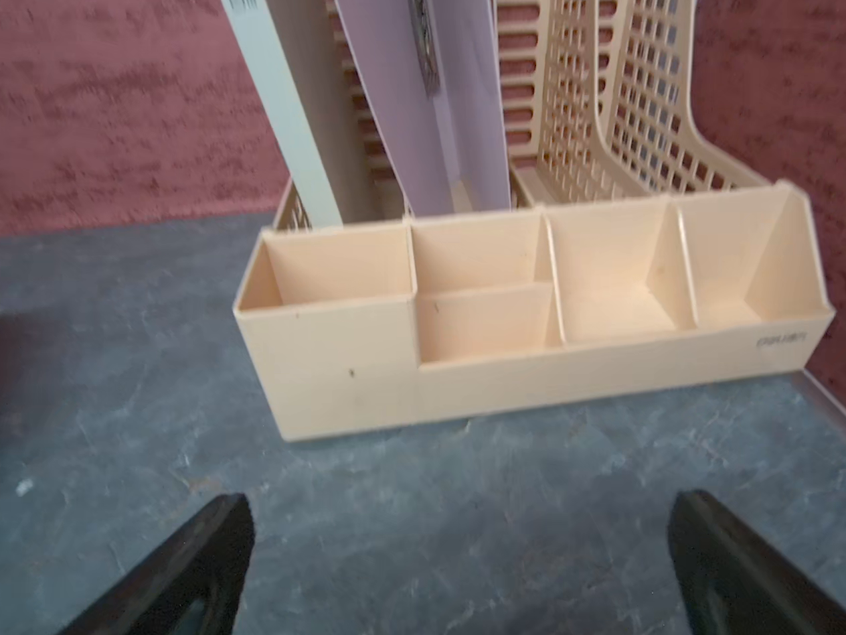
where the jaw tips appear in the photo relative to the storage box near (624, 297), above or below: Below.
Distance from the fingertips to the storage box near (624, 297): 24.3 centimeters.
